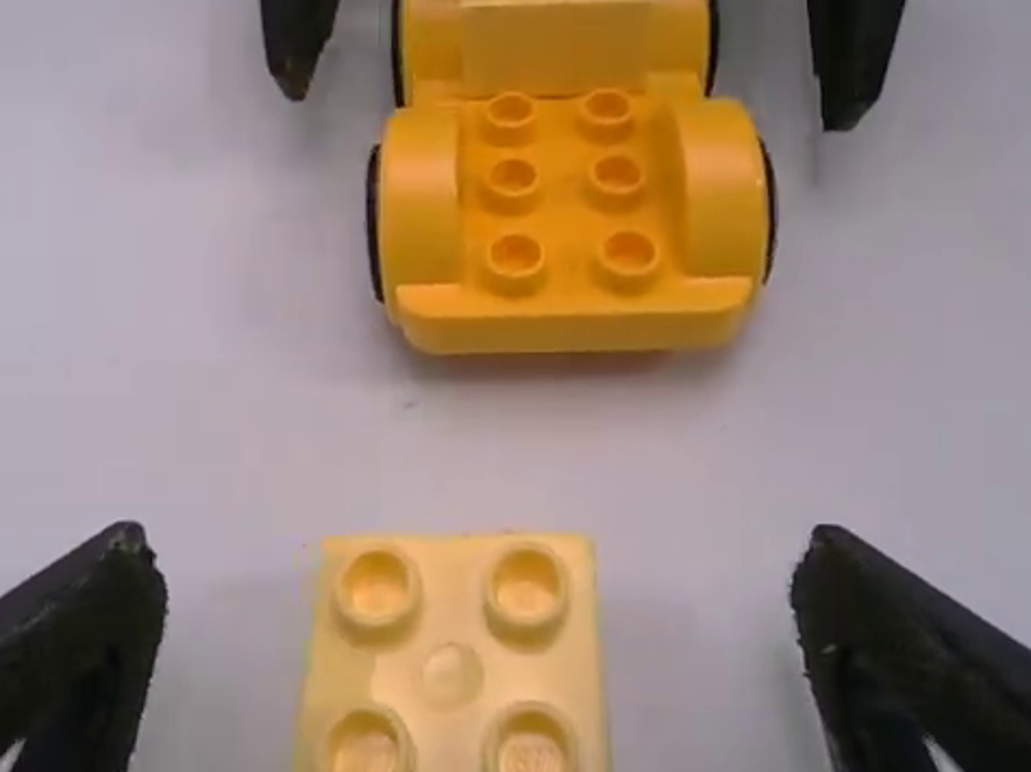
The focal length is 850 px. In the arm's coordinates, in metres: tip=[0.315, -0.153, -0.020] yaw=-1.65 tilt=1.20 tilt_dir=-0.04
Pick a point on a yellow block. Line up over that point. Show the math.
Yellow block: pixel (457, 642)
Spot straight below the gripper: (474, 578)
Offset right in the image ≈ -0.001 m
Offset up in the image ≈ -0.007 m
Image right, in the arm's axes = (cos(yaw), sin(yaw)) = (cos(-1.65), sin(-1.65)) = (-0.079, -0.997)
Image up, in the arm's axes = (-sin(yaw), cos(yaw)) = (0.997, -0.079)
Move = offset right × image right + offset up × image up = -0.001 × (-0.079, -0.997) + (-0.007) × (0.997, -0.079) = (-0.007, 0.002) m
Goal = tip + move = (0.315, -0.153) + (-0.007, 0.002) = (0.308, -0.151) m
Length of the move = √((-0.007)² + 0.002²) = 0.007 m
Already lined up (within 0.02 m)? 0.007 < 0.02, so yes
